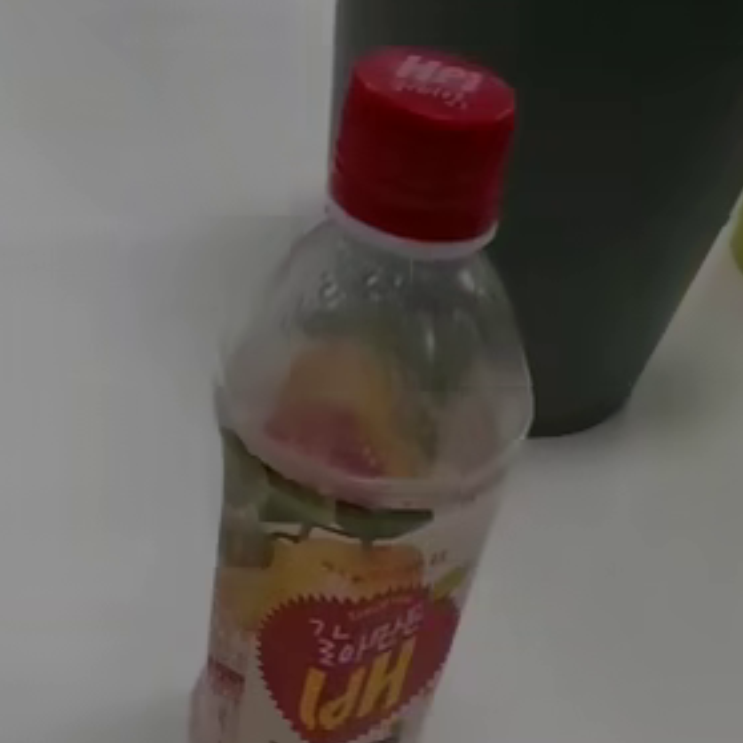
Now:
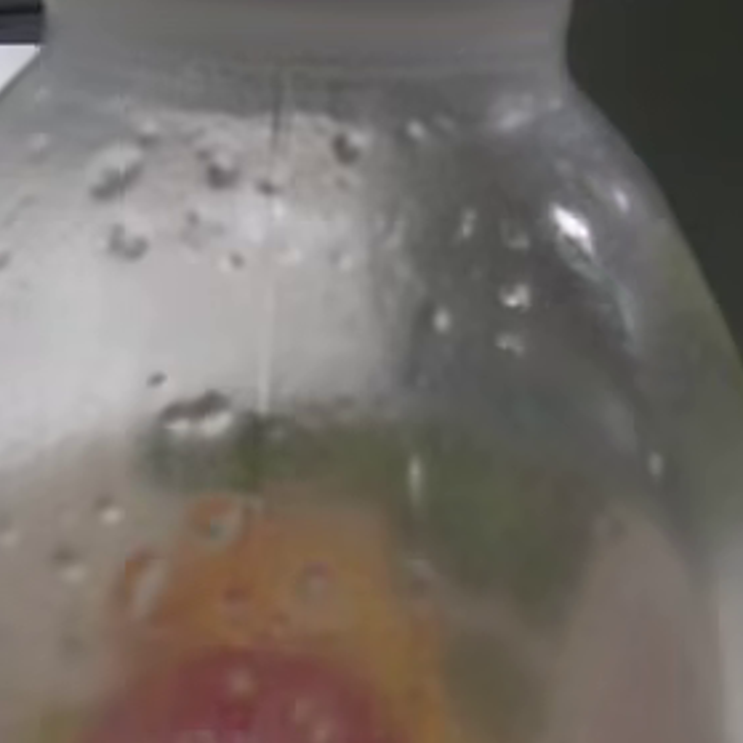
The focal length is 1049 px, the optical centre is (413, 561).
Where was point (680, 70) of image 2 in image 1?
[541, 94]
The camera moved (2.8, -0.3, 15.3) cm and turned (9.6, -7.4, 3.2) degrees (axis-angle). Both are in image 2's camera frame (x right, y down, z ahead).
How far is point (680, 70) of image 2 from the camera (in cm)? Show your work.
Match in image 1: (541, 94)
Lens distortion: small
Without the rotation = (541, 94) rotated by (-9.6, 7.4, -3.2) degrees = (649, 274)
Shift in y = 274 − 70 = 204 px
Pixels from centre = 274 − 561 = -287 px
Depth = (focal length × move down − pixels from centre × move ahead) ÷ shift = (1049 × (-0.3) − (-287) × 15.3) ÷ 204 = (-314.7 − (-4391.1)) ÷ 204 = 4076.4 ÷ 204 = 20.0 cm
